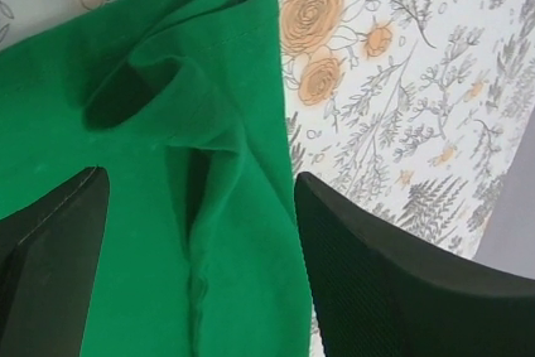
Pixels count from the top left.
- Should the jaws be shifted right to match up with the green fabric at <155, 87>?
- no
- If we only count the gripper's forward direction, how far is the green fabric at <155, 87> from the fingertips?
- 0.046 m
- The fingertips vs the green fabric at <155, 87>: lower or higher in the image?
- lower
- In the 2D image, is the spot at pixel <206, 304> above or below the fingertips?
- below
